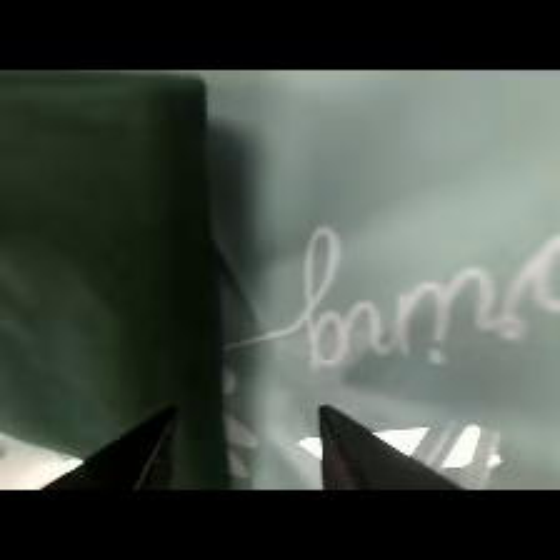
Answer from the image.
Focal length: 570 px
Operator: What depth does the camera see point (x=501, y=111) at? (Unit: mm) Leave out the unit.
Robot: 114
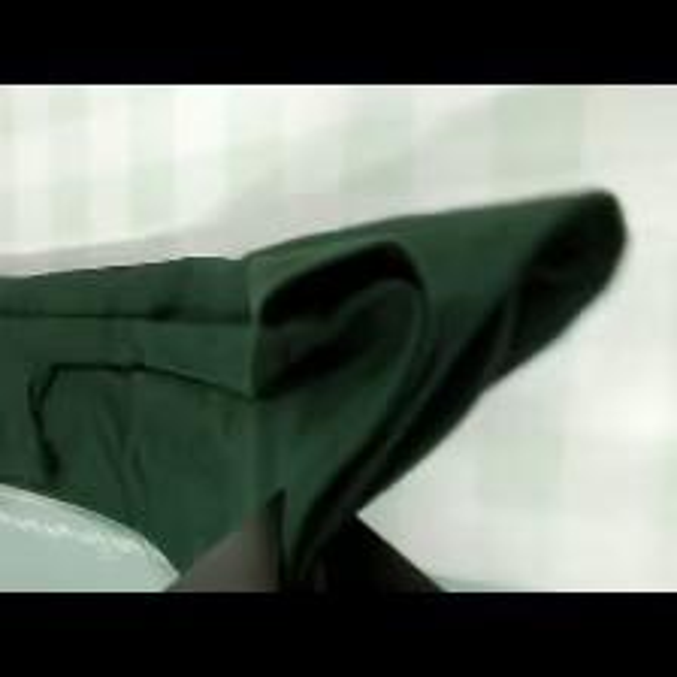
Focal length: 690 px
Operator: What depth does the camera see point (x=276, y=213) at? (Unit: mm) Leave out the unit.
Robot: 382
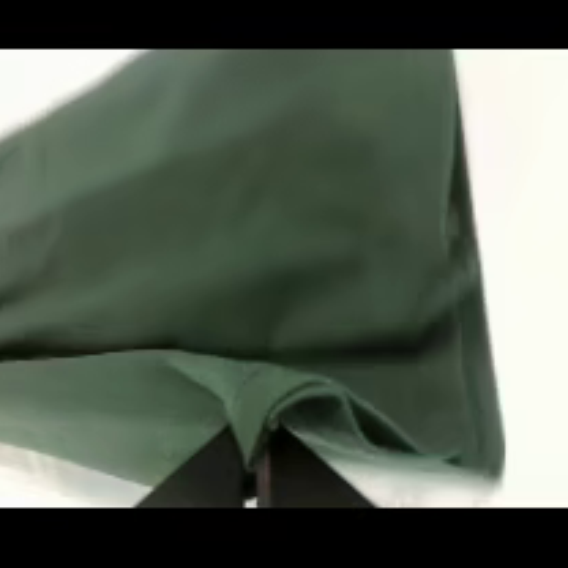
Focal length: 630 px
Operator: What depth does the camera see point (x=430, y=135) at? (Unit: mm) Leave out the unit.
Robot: 237
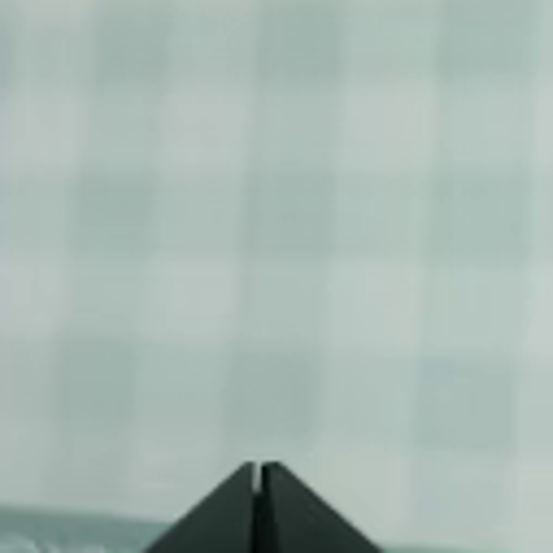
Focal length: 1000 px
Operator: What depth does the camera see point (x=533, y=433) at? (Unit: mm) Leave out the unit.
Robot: 395
